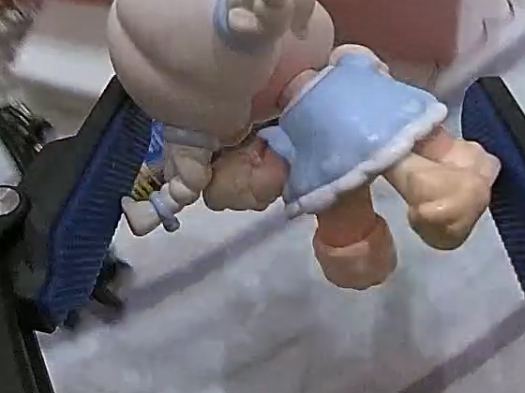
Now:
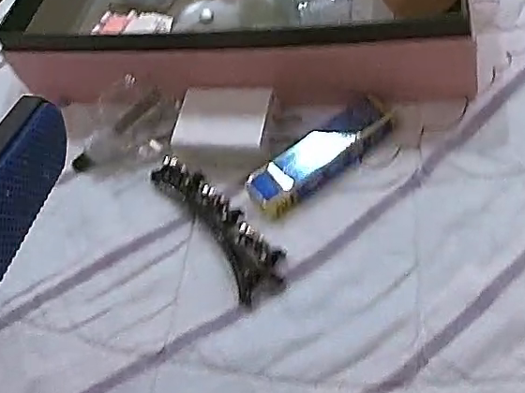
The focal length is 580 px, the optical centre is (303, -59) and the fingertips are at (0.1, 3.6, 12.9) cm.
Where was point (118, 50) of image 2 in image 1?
out of view
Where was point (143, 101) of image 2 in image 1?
out of view
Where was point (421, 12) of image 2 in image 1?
out of view
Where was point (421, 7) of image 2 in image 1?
out of view
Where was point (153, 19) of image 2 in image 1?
out of view
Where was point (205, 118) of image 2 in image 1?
[62, 43]
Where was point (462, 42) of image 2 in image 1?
out of view
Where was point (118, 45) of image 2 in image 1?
out of view
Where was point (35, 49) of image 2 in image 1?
out of view
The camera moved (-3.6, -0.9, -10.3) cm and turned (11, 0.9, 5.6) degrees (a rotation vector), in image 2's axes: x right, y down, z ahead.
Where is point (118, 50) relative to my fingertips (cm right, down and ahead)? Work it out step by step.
Same point in image 1: out of view, so can't triangulate
Depth: about 29.8 cm
Right of the camera: about -10.0 cm
Down from the camera: about 5.9 cm
Offset = (right, down, depth) - fingertips = (-10.0, 5.9, 29.8) - (0.1, 3.6, 12.9) = (-10.1, 2.3, 16.9) cm
Is that point where the fingertips would close? no
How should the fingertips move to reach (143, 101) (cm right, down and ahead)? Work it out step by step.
Same point in image 1: out of view, so can't triangulate
Depth: about 28.8 cm
Right of the camera: about -8.3 cm
Down from the camera: about 8.4 cm
Offset = (right, down, depth) - fingertips = (-8.3, 8.4, 28.8) - (0.1, 3.6, 12.9) = (-8.4, 4.8, 15.9) cm
Is that point where the fingertips would close? no
